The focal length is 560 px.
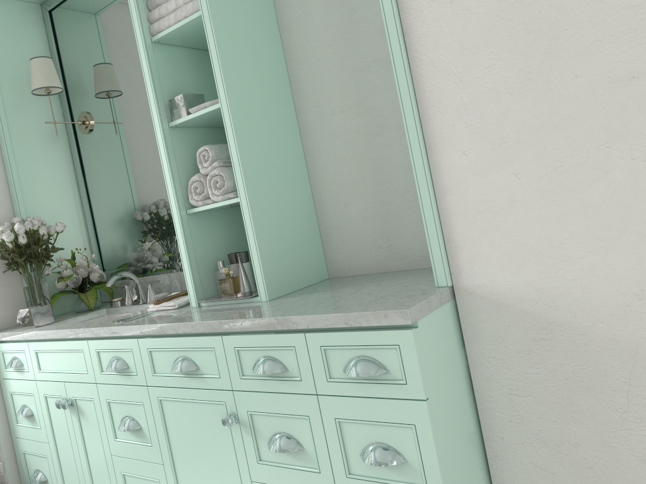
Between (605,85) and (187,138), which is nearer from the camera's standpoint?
(605,85)

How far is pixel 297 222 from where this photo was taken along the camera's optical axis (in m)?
2.55

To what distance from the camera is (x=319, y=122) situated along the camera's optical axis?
8.51 feet

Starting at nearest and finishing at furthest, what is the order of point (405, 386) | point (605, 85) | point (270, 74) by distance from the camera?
1. point (605, 85)
2. point (405, 386)
3. point (270, 74)

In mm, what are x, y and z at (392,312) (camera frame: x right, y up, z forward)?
(203, -277, 1641)

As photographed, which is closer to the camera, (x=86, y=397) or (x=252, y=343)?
(x=252, y=343)

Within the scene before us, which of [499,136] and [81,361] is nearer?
[499,136]

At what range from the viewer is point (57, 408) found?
2.93 m

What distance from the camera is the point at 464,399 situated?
5.98ft

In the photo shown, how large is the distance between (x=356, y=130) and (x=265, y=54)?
546mm

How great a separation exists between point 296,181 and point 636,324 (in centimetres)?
151

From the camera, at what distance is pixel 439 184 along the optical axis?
1.83m

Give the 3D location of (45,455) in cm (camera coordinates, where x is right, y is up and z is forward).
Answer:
(-152, -130, 307)

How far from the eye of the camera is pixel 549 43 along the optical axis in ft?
5.19

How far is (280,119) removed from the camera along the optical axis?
8.41ft

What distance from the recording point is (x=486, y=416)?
6.05 ft

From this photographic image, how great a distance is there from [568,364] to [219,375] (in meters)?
1.23

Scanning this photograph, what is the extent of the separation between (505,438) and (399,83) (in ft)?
3.97

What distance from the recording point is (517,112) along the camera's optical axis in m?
1.66

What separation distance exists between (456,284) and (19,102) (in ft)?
10.2

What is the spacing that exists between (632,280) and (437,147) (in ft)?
2.25

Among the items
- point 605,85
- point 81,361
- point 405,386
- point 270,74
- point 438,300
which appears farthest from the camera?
point 81,361

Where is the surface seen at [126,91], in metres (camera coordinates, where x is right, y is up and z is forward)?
(-1.19, 0.77, 3.39)
